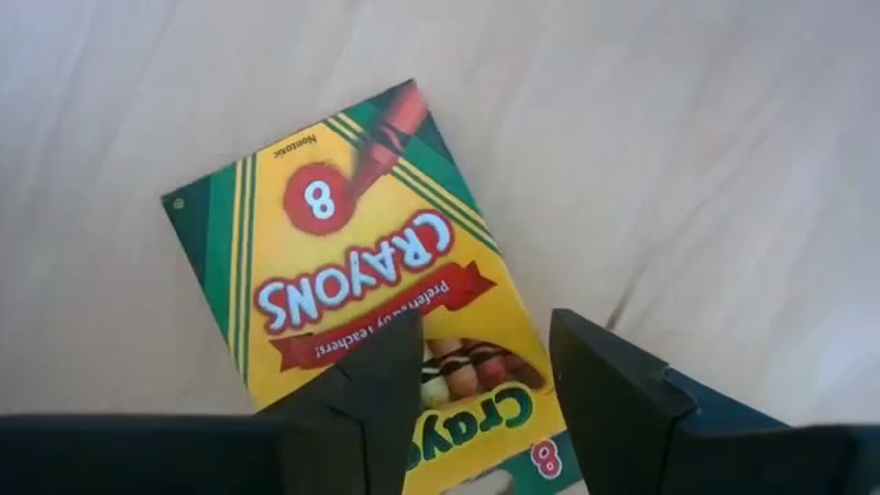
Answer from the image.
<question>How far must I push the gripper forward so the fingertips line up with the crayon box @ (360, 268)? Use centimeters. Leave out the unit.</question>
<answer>0.5</answer>
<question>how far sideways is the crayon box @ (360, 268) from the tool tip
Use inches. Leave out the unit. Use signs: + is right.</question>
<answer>-1.2</answer>
